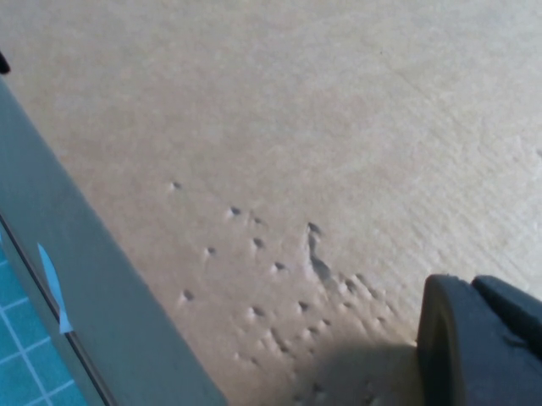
Check if the point at [169, 261] is closer to camera than the point at [173, 146]. yep
Let me know the depth of the point at [48, 134]. Report lengths in millimetres. The camera is 132 mm from the point at [48, 134].
i need the depth for the point at [528, 108]
Report lengths in millimetres. It's roughly 174 mm from the lens.
What is the distance between the point at [173, 146] and the point at [48, 134], measured point to point? Report lengths in millimetres. Around 31 mm.
What's the distance between the point at [423, 19] and the point at [310, 386]? Report lengths in millimetres. roughly 150 mm
Based on this photo, what's the distance between the point at [313, 232] and the point at [169, 261]? Report lengths in millimetres. I get 35 mm.
Which is the more distant of the point at [310, 386] and the point at [313, 232]? The point at [313, 232] sits farther back.
